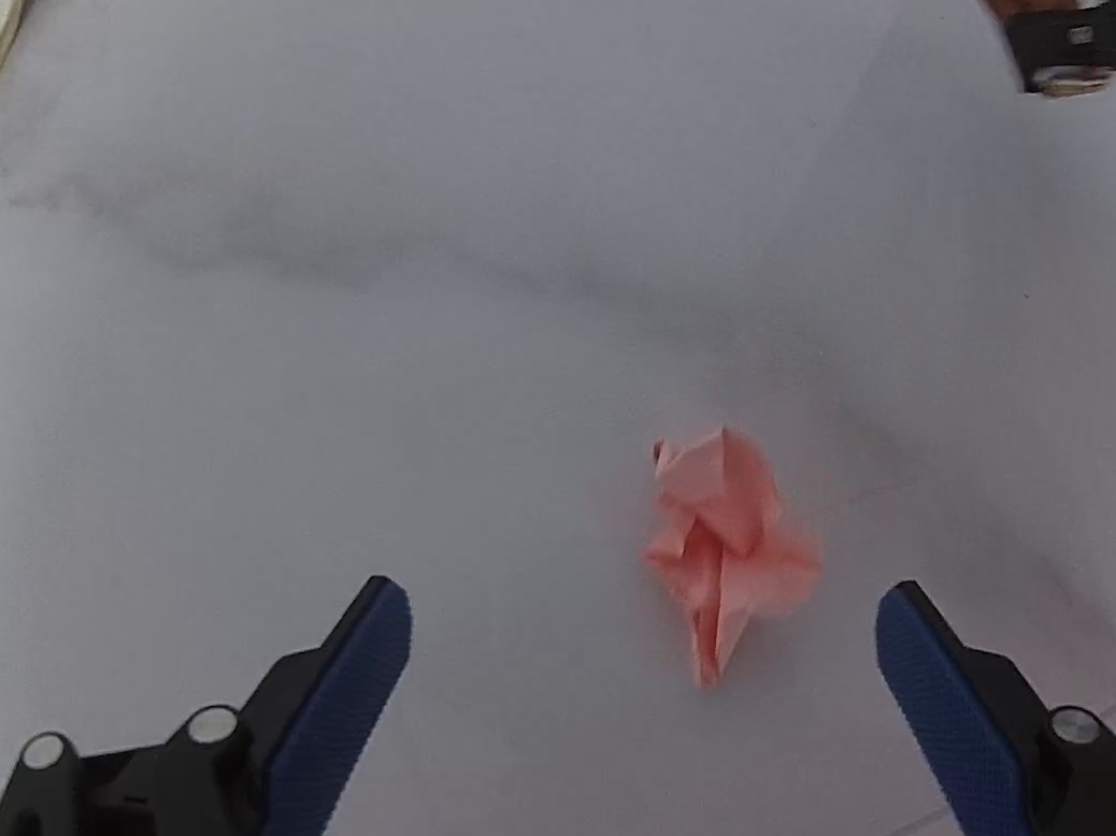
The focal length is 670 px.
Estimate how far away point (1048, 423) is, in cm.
18.8
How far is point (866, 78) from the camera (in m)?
0.215
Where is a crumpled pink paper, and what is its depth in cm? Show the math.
Pixel: (725, 545)
Edges: (657, 574), (790, 519)
Apparent size = √((790 - 657)² + (574 - 519)²) = 144 px
True size ≈ 3.5 cm
Distance = focal length × true size / apparent size = 670 × 3.5 / 144 = 16.3 cm
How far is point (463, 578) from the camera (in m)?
0.163
